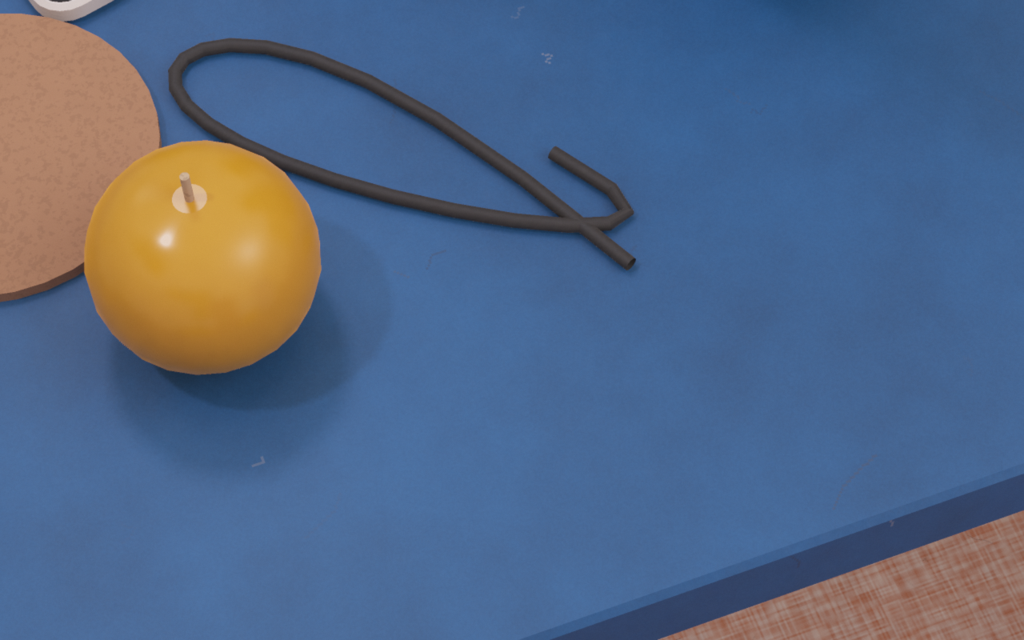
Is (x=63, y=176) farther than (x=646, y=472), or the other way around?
(x=63, y=176)

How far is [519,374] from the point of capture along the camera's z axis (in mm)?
644

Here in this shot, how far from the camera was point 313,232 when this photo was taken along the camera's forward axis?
2.048ft

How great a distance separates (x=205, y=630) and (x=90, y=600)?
3.1 centimetres

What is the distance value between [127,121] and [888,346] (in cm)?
22.5

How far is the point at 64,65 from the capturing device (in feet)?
2.27

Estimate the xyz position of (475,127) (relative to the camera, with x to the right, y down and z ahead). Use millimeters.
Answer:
(-10, -55, 685)

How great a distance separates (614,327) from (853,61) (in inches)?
4.52

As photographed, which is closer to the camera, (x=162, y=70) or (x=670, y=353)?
(x=670, y=353)

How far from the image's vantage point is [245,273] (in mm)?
603

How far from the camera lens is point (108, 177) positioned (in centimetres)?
67.3

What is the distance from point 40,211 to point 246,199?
88 millimetres

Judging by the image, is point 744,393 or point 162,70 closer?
point 744,393

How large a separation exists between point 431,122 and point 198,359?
11.2cm

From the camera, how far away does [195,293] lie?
0.60 metres

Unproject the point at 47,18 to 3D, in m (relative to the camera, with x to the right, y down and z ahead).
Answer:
(-0.137, -0.089, 0.701)

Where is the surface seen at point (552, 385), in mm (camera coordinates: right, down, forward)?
(11, 18, 642)

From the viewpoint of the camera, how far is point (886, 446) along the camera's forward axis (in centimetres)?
63.1

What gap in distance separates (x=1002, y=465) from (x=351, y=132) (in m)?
0.21

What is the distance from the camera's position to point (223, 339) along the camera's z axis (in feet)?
2.00

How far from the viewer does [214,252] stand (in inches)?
23.65
